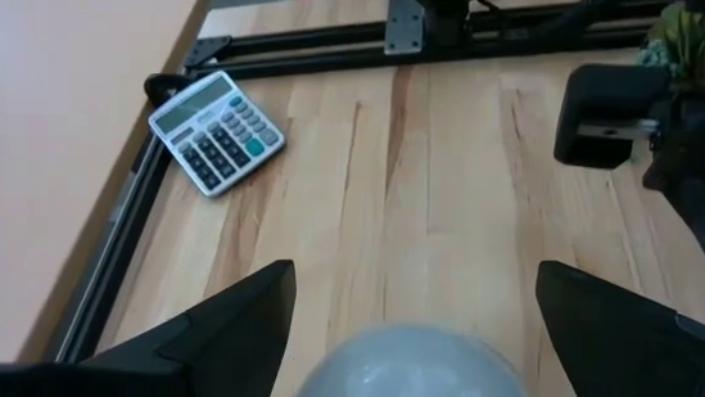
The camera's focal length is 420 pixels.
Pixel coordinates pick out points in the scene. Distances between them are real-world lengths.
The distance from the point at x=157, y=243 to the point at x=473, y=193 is 365mm.
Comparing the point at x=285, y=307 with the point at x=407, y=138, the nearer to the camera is the point at x=285, y=307.
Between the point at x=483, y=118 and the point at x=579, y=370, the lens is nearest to the point at x=579, y=370.
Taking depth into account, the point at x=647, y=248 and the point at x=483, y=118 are 221mm apart.
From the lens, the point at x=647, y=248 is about 365mm away.
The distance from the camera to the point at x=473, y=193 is 437mm.
